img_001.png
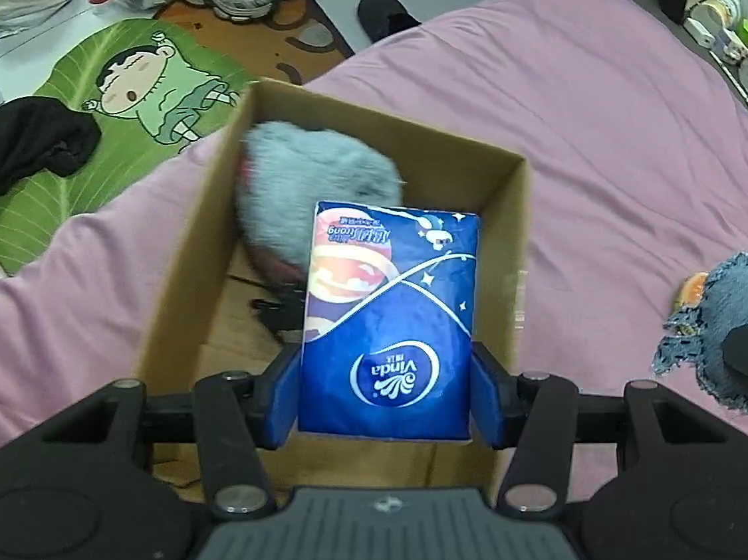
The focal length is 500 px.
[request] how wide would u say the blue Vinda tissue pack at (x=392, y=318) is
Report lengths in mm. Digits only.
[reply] 46
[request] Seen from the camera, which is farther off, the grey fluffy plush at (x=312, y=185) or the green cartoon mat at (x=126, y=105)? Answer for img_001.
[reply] green cartoon mat
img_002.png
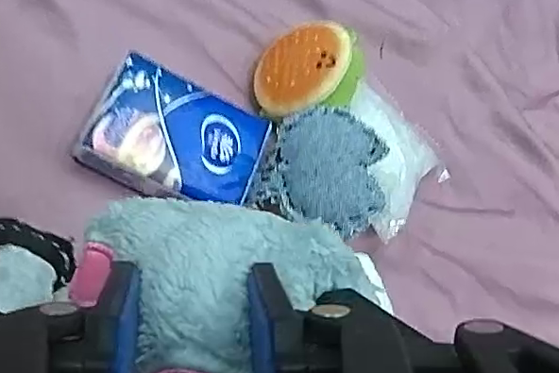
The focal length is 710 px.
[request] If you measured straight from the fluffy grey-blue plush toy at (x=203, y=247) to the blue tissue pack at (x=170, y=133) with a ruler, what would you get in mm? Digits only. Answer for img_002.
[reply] 135
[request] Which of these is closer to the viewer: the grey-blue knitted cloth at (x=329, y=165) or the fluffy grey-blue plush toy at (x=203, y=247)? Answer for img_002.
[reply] fluffy grey-blue plush toy
